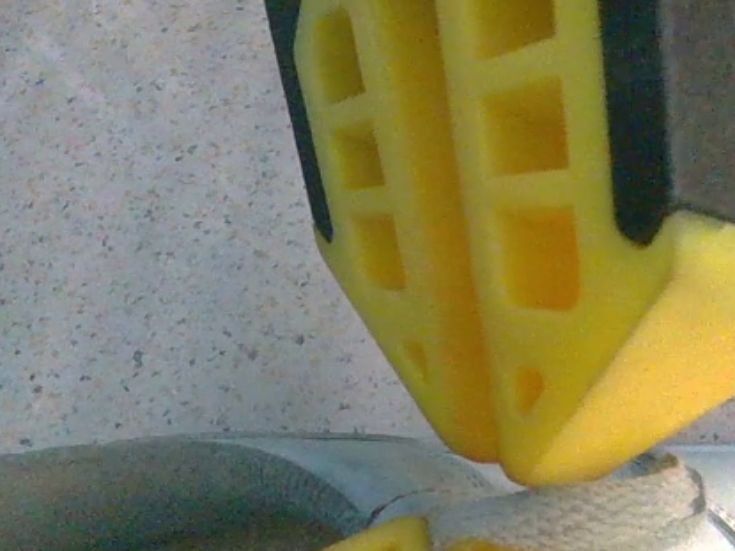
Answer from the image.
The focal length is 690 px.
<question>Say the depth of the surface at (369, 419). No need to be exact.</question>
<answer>about 23 centimeters</answer>
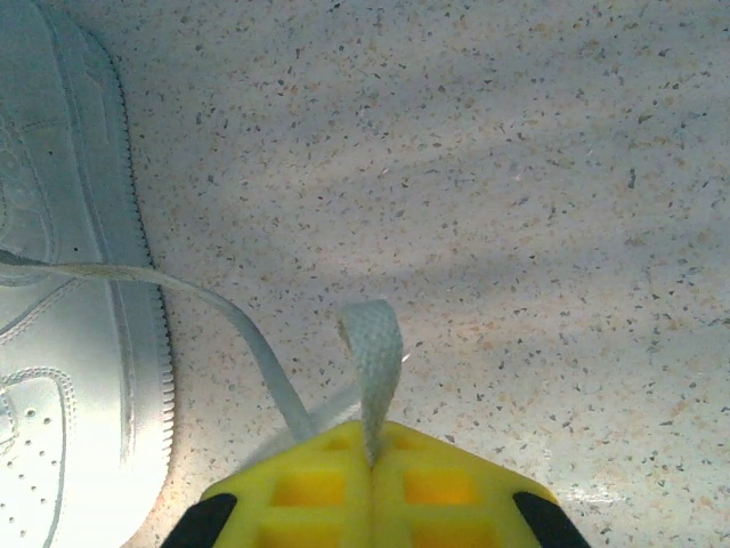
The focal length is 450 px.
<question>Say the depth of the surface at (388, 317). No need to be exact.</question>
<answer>about 8 centimeters</answer>
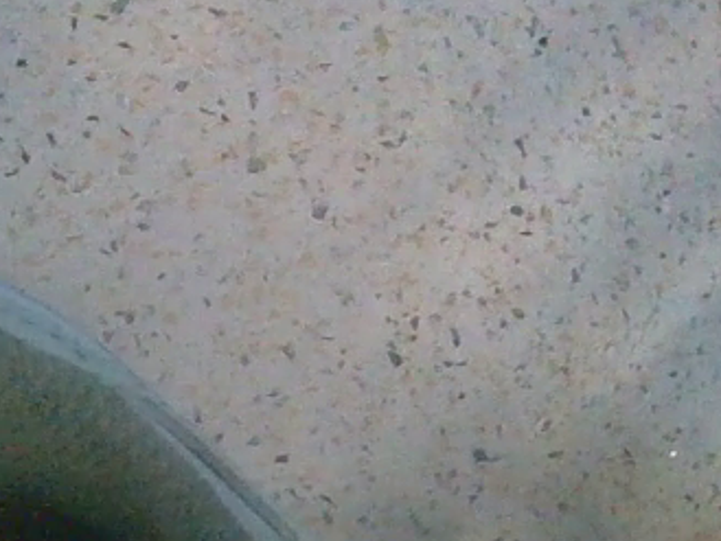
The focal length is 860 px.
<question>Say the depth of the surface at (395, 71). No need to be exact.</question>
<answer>about 20 centimeters</answer>
